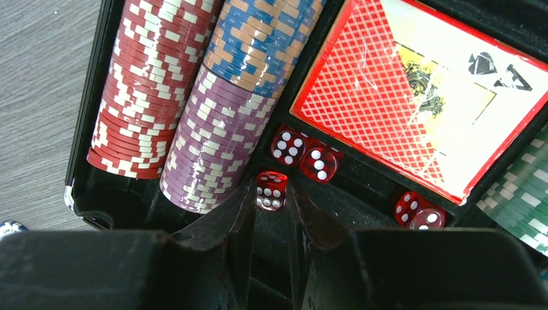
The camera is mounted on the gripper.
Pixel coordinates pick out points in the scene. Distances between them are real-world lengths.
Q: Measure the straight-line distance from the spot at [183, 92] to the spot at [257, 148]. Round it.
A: 0.05 m
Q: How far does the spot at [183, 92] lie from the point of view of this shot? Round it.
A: 0.14 m
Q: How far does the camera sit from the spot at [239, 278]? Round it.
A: 0.10 m
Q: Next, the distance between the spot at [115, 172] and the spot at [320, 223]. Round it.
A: 0.11 m
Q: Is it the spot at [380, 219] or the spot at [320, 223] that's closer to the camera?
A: the spot at [320, 223]
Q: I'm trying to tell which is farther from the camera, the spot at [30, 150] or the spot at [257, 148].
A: the spot at [30, 150]
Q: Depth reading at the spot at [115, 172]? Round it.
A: 0.14 m
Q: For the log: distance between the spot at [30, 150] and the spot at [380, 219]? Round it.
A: 0.26 m
